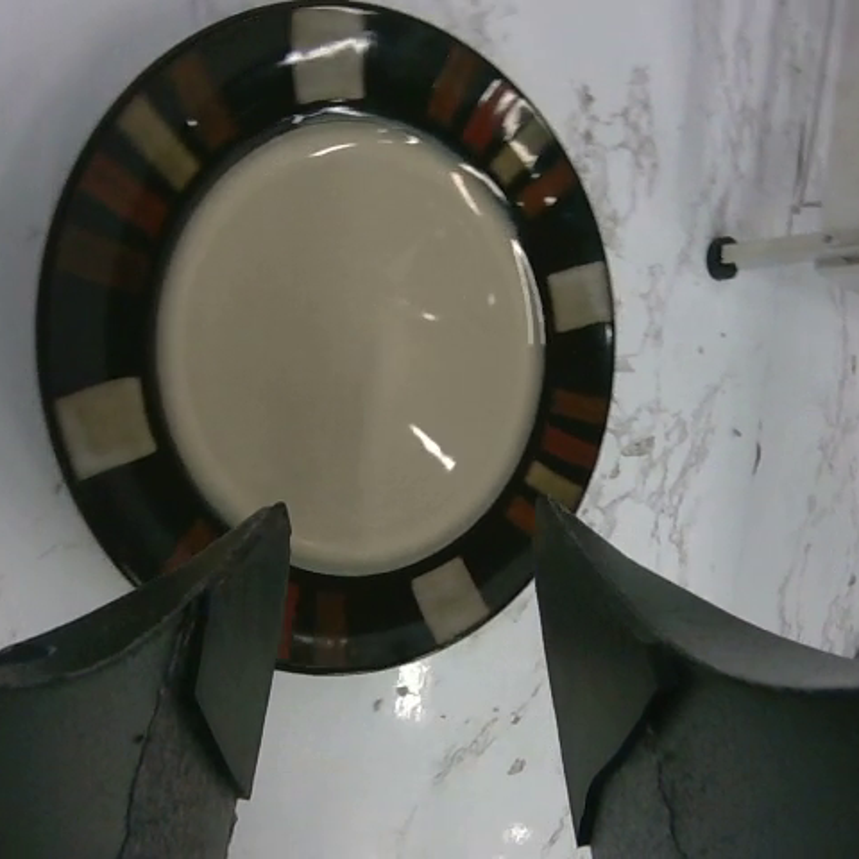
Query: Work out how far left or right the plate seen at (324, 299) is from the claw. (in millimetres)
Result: 30 left
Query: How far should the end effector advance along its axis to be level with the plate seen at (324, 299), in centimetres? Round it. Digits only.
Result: 11
